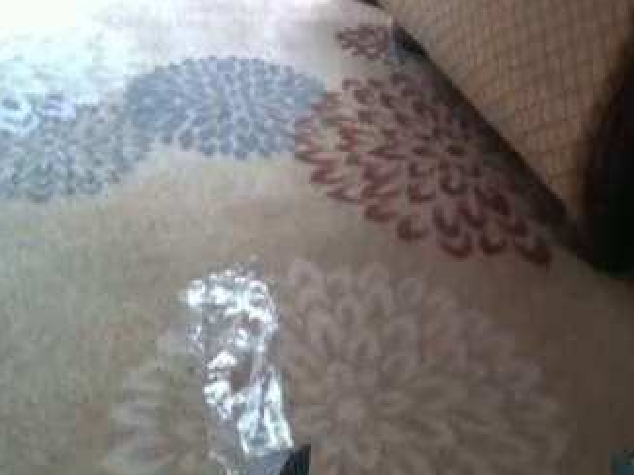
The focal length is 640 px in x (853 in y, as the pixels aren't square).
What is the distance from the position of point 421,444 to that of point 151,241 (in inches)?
15.95

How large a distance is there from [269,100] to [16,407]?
2.135ft

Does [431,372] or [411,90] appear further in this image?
[411,90]

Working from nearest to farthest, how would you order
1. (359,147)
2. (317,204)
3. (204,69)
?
1. (317,204)
2. (359,147)
3. (204,69)

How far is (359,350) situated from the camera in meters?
0.70

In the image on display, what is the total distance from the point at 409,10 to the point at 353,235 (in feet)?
1.79

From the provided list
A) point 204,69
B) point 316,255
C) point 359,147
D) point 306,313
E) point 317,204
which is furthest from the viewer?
point 204,69

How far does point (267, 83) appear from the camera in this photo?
4.048 feet

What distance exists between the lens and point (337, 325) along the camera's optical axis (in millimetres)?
729

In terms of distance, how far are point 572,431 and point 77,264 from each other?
1.883ft

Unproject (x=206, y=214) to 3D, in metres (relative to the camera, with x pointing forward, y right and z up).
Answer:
(0.885, -0.143, 0.023)

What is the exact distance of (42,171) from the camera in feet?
3.07

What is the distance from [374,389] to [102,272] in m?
0.34

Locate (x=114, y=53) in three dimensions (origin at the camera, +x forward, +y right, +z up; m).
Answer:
(1.274, -0.370, 0.257)

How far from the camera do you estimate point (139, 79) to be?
1.19 m

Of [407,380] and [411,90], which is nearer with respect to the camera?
[407,380]

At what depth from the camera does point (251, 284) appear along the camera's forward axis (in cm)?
76.4

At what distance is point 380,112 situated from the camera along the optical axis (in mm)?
1175

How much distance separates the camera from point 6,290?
2.451 feet

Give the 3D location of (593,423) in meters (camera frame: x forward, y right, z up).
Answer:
(0.628, 0.291, -0.148)

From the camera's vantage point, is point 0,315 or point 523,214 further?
point 523,214

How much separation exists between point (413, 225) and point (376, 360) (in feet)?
0.81

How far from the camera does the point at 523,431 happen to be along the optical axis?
619 mm
